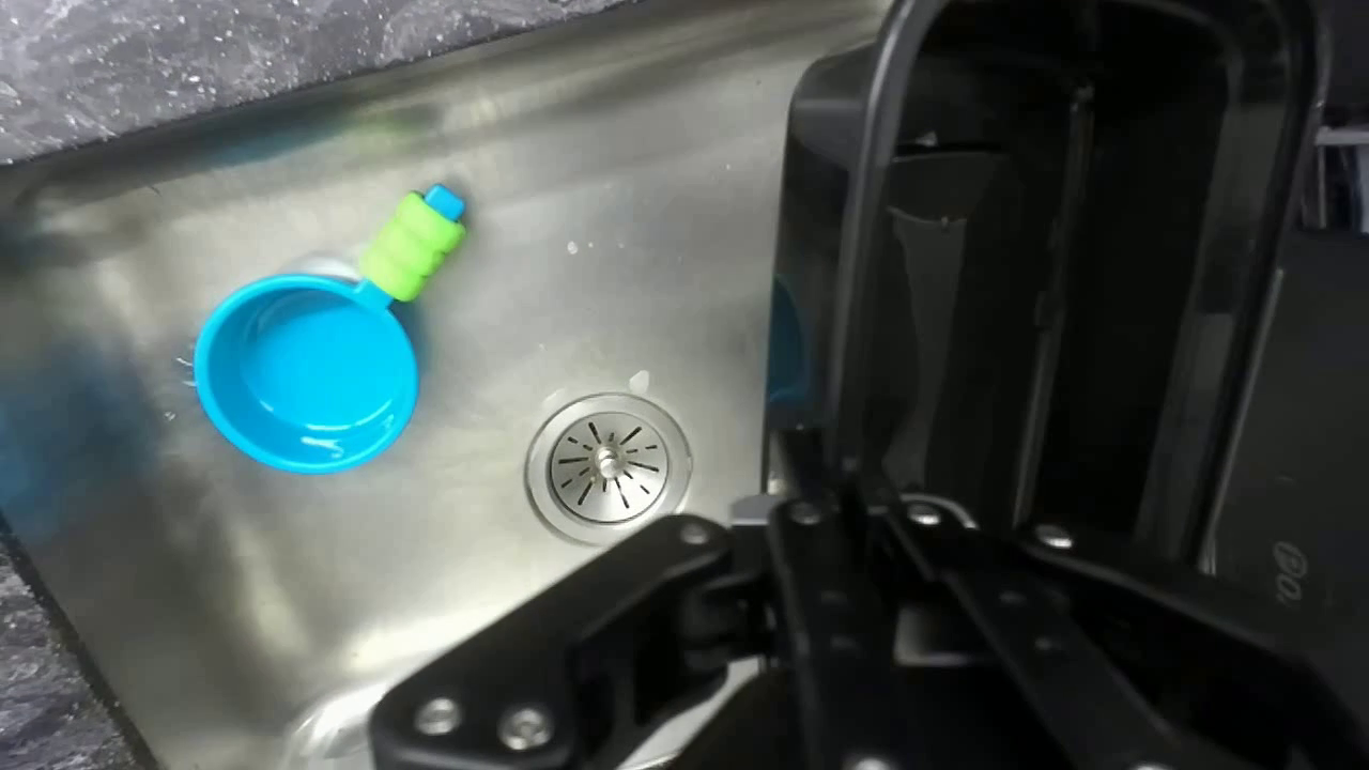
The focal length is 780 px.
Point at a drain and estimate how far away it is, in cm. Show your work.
Location: (611, 452)
Opposite edges: (534, 500), (678, 429)
Span in the image = sqrt((678 - 534)**2 + (500 - 429)**2) = 161 px
Real span ~ 11.2 cm
Depth = focal length * real span / span in the image = 780 * 11.2 / 161 = 54.3 cm
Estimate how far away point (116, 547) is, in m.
0.429
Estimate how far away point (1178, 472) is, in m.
0.205
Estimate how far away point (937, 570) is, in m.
0.107
